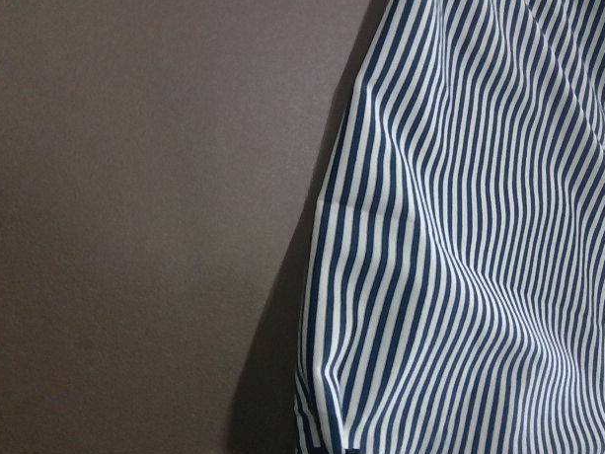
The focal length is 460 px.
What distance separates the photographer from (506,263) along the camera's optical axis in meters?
0.227

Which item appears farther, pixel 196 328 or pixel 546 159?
pixel 546 159

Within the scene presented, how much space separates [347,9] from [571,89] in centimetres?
14.7

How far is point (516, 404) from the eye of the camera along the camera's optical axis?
8.42 inches

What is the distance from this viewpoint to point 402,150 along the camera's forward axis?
0.655 feet

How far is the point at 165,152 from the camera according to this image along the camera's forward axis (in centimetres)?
15.5

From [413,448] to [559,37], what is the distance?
0.248m

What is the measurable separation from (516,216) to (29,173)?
8.50 inches

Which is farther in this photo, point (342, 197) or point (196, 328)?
point (342, 197)

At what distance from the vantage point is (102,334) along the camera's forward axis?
14.0 cm

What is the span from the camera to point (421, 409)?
0.189 metres

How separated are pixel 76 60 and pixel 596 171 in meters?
0.272

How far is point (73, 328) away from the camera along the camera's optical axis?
0.137 metres

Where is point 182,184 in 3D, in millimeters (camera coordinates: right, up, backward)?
(-41, 15, -157)

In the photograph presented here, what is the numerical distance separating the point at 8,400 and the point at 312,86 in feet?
0.487

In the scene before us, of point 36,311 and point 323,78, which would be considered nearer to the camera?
point 36,311

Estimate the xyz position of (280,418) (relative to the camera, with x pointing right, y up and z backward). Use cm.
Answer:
(-0.8, -6.9, -16.4)

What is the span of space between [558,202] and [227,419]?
209 millimetres

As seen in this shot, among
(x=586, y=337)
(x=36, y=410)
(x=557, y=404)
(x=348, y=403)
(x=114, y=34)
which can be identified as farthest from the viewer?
(x=586, y=337)

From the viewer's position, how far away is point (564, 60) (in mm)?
276

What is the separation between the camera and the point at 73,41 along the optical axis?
14.5 cm

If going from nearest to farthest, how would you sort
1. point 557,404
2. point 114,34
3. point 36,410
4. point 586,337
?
1. point 36,410
2. point 114,34
3. point 557,404
4. point 586,337

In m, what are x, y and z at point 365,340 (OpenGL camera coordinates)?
(0.024, -0.044, -0.177)
